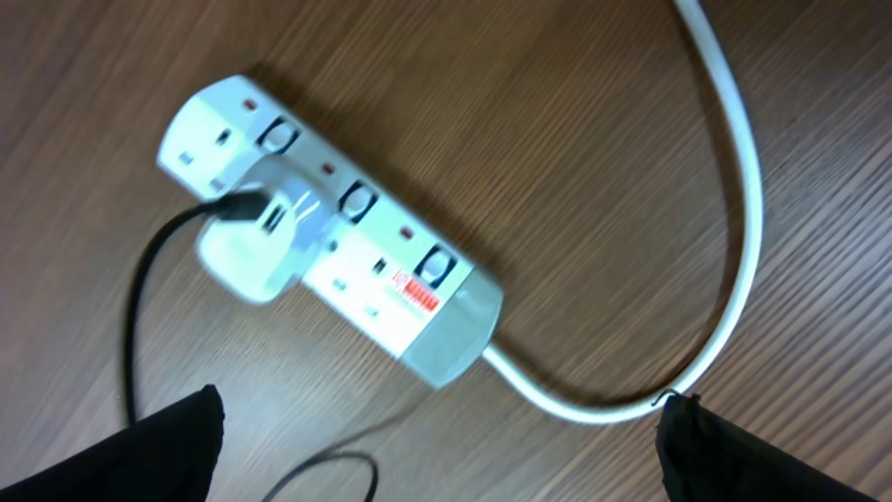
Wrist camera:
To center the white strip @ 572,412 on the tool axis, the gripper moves 7.5 cm to the right and 12.2 cm down.
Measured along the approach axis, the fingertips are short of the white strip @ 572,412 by 12.6 cm.
